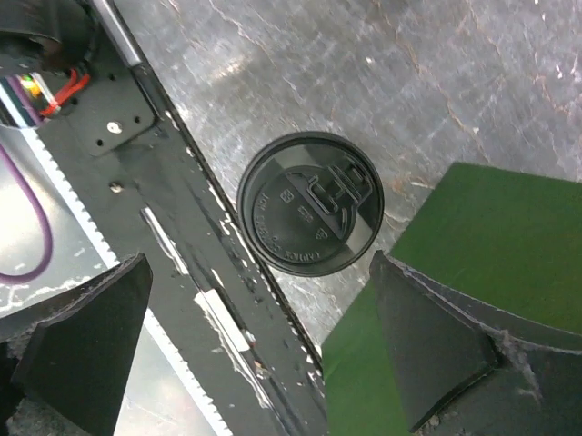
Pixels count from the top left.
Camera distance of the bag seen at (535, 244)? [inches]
around 7.5in
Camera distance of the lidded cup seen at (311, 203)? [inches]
around 9.1in
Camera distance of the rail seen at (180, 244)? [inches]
around 14.1in
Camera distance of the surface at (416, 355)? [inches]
around 4.3in
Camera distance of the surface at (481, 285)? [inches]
around 8.1in
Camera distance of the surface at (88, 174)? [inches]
around 13.4in
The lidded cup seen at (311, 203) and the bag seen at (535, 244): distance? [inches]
around 4.4in
